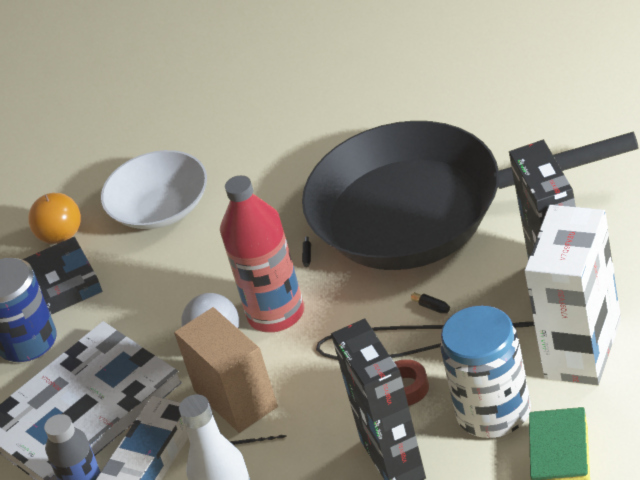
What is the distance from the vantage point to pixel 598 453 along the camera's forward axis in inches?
94.25

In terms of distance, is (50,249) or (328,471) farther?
(50,249)

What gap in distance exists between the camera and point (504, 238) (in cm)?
265.8

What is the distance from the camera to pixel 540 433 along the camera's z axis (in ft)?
7.833

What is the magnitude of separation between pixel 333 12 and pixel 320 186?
1.251ft

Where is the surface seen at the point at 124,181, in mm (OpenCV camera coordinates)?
(-247, -74, 2836)

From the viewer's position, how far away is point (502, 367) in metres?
2.364

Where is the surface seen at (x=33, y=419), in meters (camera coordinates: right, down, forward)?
(-0.327, 0.205, 2.565)

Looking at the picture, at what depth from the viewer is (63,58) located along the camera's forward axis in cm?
308.1

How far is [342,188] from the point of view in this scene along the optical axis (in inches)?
108.93

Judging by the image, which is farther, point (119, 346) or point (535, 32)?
point (535, 32)

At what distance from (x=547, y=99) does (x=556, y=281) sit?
0.510 meters

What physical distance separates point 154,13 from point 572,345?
3.124 feet

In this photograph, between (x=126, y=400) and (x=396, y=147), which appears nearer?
(x=126, y=400)

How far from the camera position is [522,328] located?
2547 millimetres

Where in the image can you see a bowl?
(154, 189)

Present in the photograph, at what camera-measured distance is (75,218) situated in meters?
2.780

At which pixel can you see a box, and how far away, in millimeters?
[226,369], 2451 millimeters

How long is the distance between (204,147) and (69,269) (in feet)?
0.888
